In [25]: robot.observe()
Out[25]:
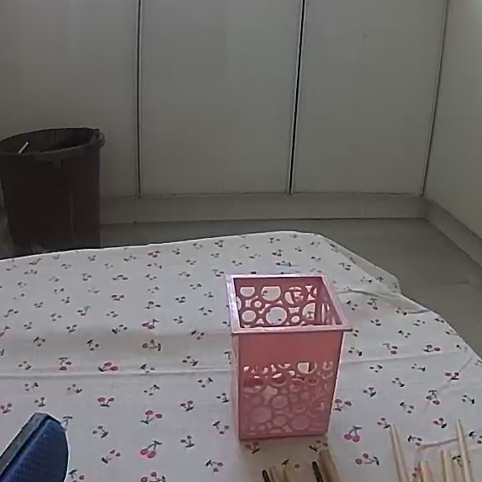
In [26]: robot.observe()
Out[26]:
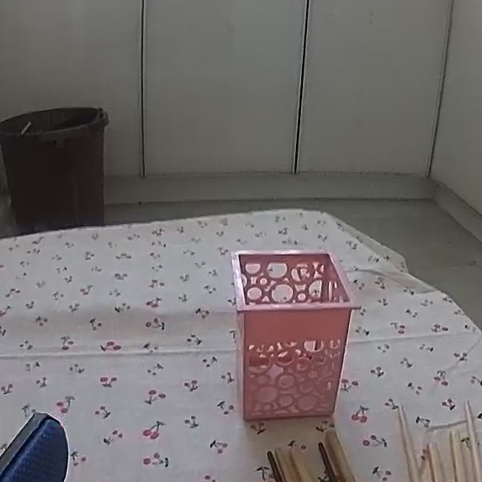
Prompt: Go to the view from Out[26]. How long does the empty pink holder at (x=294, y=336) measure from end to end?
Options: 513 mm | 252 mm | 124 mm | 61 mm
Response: 124 mm

